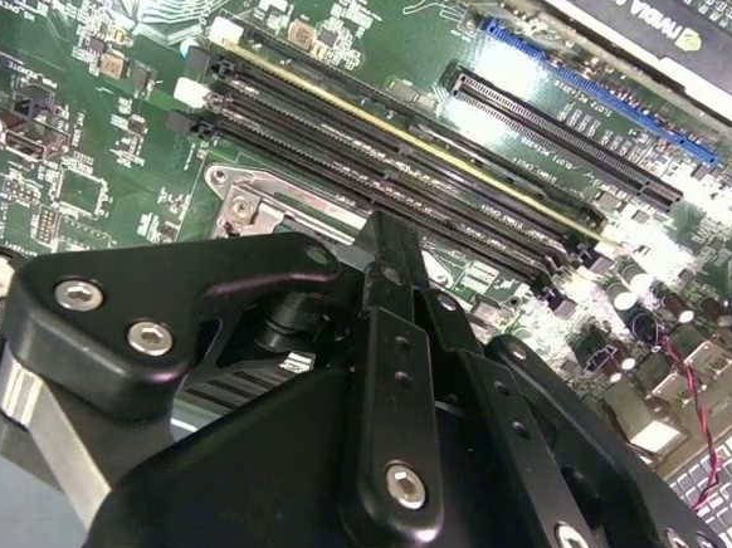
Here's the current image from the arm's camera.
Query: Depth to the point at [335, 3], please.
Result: 0.154 m
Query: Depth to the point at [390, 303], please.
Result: 0.113 m
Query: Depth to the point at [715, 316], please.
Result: 0.199 m
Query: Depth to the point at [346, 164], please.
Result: 0.177 m
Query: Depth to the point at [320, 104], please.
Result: 0.167 m
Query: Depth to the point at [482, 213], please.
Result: 0.187 m
